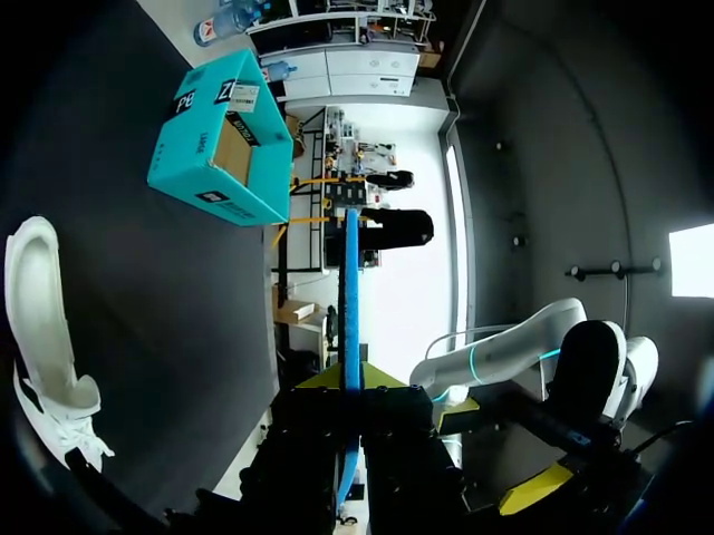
1. Check whether the point at column 238, row 290 lies at a greater depth than the point at column 485, row 220.
no
2. Check whether the teal cardboard shoebox at column 213, row 166 lies at a greater depth than the blue insole at column 351, row 290.
yes
3. Check whether the point at column 407, row 291 lies at a greater depth than the point at column 329, row 319.
yes
